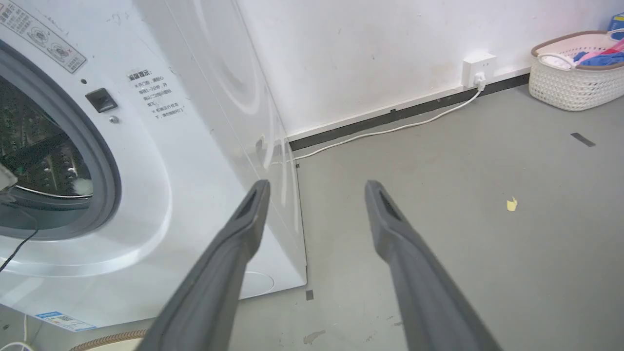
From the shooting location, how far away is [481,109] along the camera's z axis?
809 mm

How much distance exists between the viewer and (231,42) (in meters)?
0.438

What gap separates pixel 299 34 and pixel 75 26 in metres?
0.592

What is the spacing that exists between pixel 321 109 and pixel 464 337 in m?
0.821

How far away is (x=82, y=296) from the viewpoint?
444mm

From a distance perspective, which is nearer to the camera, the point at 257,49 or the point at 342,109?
the point at 257,49

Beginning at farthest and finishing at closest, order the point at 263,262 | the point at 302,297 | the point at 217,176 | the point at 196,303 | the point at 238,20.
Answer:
the point at 238,20 > the point at 302,297 > the point at 263,262 > the point at 217,176 > the point at 196,303

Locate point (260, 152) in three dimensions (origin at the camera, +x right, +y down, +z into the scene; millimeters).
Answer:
(-89, -35, 423)

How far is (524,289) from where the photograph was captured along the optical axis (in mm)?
420

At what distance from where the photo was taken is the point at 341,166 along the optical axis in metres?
0.790

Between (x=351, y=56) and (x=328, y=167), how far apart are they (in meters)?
0.356

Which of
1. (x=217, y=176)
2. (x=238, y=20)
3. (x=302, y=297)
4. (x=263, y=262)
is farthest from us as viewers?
(x=238, y=20)

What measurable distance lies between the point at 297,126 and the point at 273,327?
0.620 metres

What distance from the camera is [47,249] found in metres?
0.378

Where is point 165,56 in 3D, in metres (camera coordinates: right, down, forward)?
(-0.128, -0.102, 0.207)

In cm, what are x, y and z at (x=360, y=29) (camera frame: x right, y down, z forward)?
(14.4, -41.4, 68.5)

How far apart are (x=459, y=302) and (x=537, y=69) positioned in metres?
1.029

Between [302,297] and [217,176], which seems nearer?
[217,176]

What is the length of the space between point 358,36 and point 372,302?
0.701 m

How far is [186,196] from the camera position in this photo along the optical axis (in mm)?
307

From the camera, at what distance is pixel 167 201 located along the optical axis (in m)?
0.332

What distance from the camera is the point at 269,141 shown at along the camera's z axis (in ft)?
1.734

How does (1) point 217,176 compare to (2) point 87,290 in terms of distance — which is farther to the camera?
(2) point 87,290
